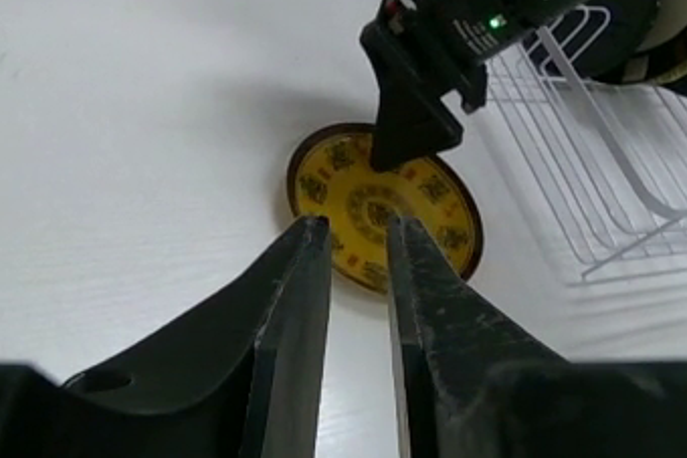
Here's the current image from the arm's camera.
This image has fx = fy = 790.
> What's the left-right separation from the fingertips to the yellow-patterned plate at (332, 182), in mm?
About 31 millimetres left, I think.
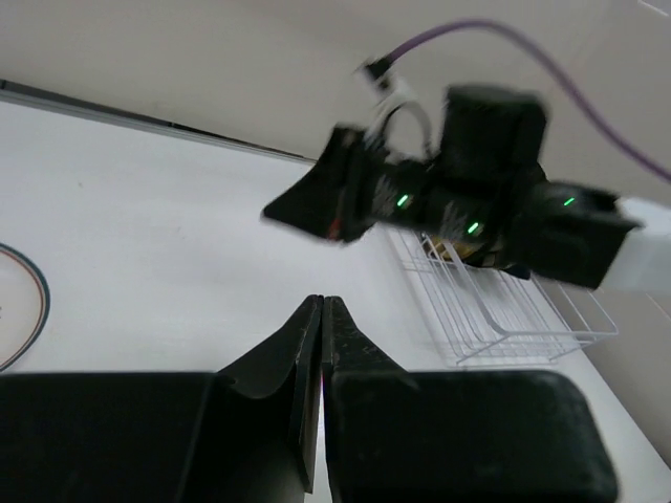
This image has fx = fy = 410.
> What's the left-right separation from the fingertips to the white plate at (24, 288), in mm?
About 304 millimetres left, I think.
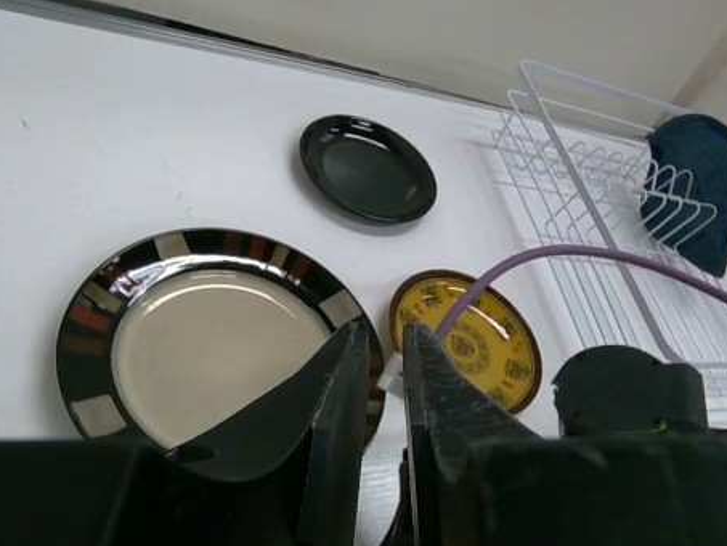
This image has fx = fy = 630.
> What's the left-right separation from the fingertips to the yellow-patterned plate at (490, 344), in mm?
About 82 millimetres right, I think.
